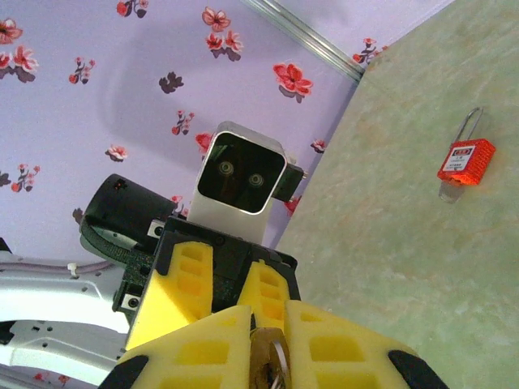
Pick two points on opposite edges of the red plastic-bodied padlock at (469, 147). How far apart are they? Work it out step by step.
True size ~ 4.3 cm
Endpoints: (454, 140), (490, 157)
Apparent size = sqrt((490 - 454)**2 + (157 - 140)**2) = 40 px
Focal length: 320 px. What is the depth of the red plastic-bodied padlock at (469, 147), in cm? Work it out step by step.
Depth = focal length * true size / apparent size = 320 * 4.3 / 40 = 34.4 cm
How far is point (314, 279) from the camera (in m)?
0.51
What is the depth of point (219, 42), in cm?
78.5
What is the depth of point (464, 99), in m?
0.41
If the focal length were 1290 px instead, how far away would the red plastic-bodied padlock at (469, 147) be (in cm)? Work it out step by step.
Depth = focal length * true size / apparent size = 1290 * 4.3 / 40 = 138.7 cm
